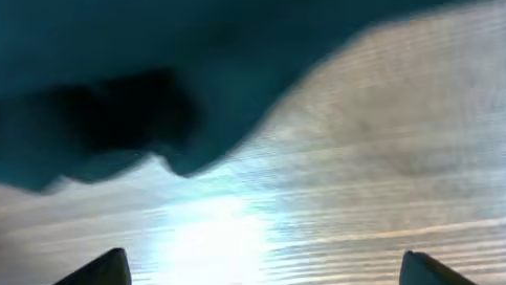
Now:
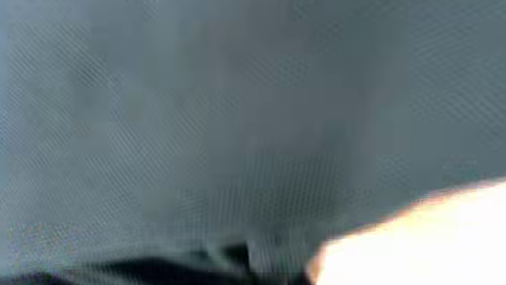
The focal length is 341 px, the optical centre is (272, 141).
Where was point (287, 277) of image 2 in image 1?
on the gripper
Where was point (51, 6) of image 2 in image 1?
out of view
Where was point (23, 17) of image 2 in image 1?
out of view
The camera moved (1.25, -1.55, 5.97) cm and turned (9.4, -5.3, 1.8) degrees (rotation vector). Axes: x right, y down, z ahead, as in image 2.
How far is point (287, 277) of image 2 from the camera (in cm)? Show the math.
In image 1: it moves with the camera, so can't triangulate
Depth by eye: about 7.9 cm
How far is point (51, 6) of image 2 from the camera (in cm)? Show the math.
In image 1: out of view, so can't triangulate
Depth by eye: about 12.4 cm
